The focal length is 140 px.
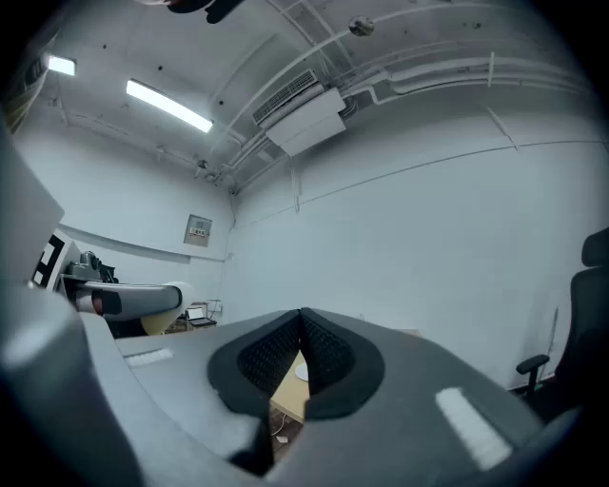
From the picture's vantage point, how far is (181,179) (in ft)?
7.029

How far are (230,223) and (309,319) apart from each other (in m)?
3.276

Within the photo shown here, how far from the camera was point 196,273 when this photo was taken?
7.507ft

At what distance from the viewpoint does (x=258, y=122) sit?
139.9 cm

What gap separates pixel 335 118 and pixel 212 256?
3009 millimetres

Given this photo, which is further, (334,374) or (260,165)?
(260,165)

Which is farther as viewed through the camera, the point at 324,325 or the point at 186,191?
the point at 186,191

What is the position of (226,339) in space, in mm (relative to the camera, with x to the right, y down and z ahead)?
(-39, 50, 60)

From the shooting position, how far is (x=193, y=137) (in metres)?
1.611

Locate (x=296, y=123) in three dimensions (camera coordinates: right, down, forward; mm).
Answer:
(-89, -1379, 1397)

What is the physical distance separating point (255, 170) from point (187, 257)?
2.061 meters

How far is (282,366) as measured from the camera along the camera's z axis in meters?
0.079

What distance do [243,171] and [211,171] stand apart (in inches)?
24.30

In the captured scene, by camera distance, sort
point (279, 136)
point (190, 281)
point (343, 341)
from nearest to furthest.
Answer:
1. point (343, 341)
2. point (279, 136)
3. point (190, 281)

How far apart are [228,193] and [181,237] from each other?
4.523 feet

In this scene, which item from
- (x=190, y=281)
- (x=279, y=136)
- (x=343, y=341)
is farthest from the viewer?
(x=190, y=281)

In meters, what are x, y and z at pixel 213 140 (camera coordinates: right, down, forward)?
(-1.412, -1.585, 1.757)

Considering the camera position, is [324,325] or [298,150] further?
[298,150]

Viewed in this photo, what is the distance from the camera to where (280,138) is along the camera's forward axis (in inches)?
62.79

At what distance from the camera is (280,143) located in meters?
1.672

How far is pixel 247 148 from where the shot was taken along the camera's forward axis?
201.8 centimetres

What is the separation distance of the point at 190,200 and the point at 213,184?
61.5 centimetres

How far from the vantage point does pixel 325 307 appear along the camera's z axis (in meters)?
1.198
